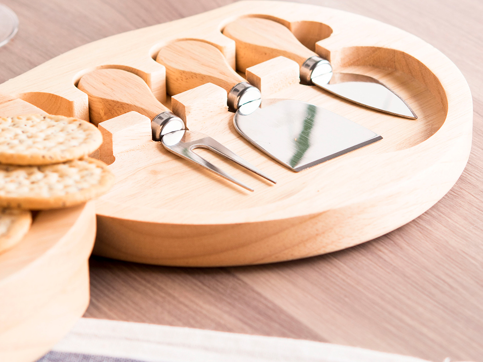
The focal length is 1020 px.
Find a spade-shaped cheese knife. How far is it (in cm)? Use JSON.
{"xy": [270, 120], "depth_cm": 52.8}
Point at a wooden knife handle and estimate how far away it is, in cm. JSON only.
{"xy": [264, 41], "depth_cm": 59.0}
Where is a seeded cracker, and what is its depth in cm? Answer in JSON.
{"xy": [41, 183], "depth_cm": 43.3}
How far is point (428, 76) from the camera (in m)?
0.566
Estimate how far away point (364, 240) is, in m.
0.477
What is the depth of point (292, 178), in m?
0.497
